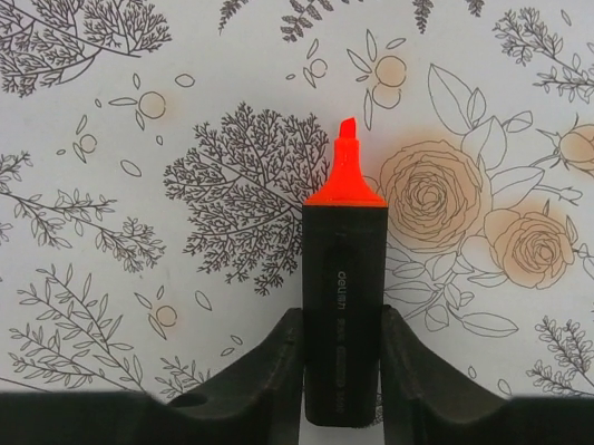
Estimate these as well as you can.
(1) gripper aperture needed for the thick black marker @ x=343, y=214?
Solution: 2.5 centimetres
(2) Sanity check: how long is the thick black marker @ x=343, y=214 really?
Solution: 10.0 centimetres
